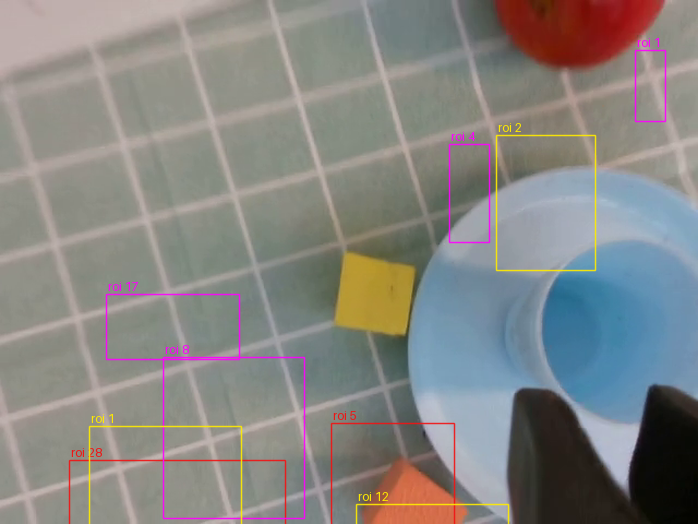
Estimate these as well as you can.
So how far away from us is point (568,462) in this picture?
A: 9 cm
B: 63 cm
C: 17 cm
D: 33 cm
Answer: A
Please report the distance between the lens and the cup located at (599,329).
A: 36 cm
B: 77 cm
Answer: A
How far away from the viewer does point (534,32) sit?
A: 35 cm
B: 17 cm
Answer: A
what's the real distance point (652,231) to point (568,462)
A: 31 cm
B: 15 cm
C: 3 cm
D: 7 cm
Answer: A
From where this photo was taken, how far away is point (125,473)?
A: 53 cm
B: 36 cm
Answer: B
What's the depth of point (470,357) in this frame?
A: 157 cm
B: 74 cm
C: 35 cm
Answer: C
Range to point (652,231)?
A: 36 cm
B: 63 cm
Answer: A
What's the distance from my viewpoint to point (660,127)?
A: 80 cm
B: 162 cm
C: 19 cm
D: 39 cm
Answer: D
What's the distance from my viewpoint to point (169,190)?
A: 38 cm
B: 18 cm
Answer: A
